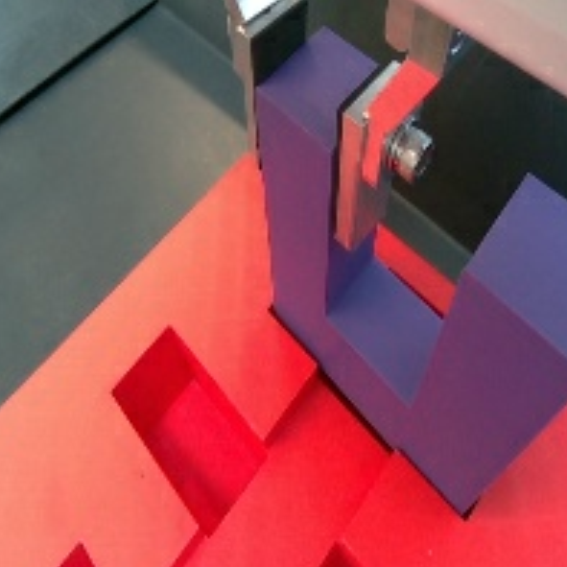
Q1. depth of the spot at pixel 41,413 relative to the spot at pixel 277,24, how much more
[1] 6.6 centimetres
[2] 1.8 centimetres
[3] 4.3 centimetres
[4] 2.8 centimetres
A1. [1]

Q2. depth of the spot at pixel 228,139 relative to the spot at pixel 519,548, how much more
[1] 11.5 centimetres
[2] 17.3 centimetres
A2. [2]

Q3. depth of the spot at pixel 67,548 relative to the spot at pixel 260,70, how much more
[1] 11.4 centimetres
[2] 6.5 centimetres
[3] 3.8 centimetres
[4] 2.2 centimetres
A3. [3]

